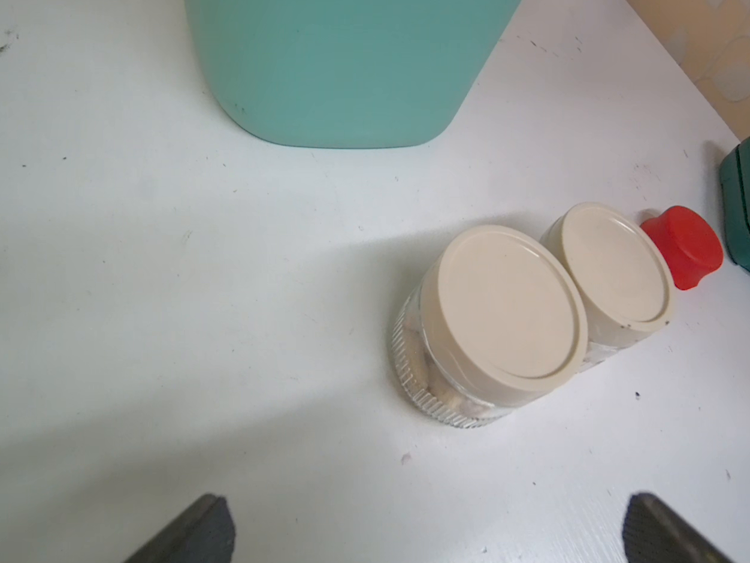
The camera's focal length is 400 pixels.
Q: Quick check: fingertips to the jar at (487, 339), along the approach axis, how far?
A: about 0.080 meters
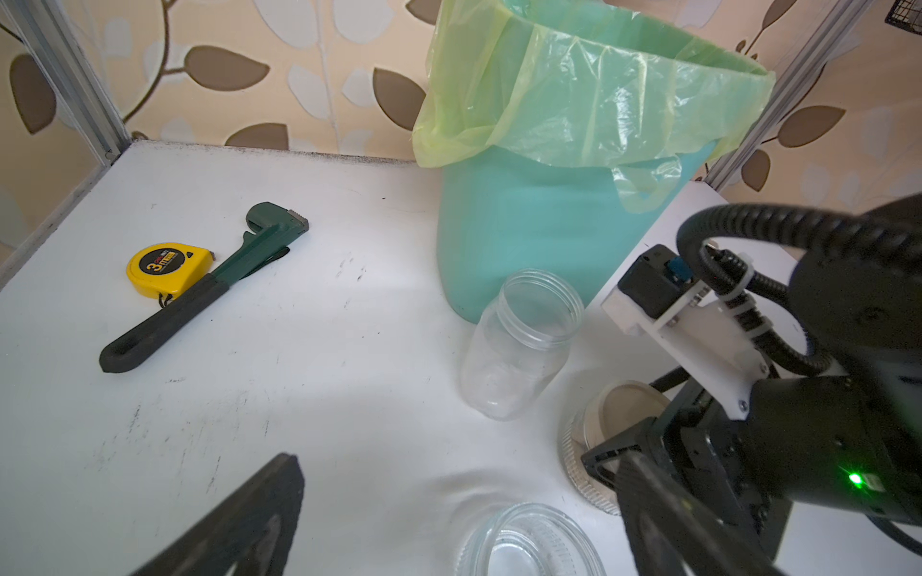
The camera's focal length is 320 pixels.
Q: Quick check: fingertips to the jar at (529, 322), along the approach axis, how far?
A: about 0.135 meters
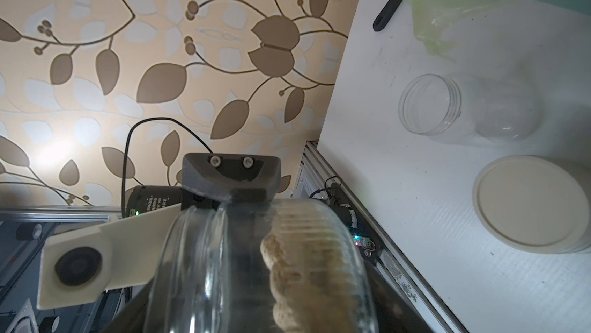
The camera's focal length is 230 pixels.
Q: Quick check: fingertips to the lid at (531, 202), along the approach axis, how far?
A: about 0.101 meters
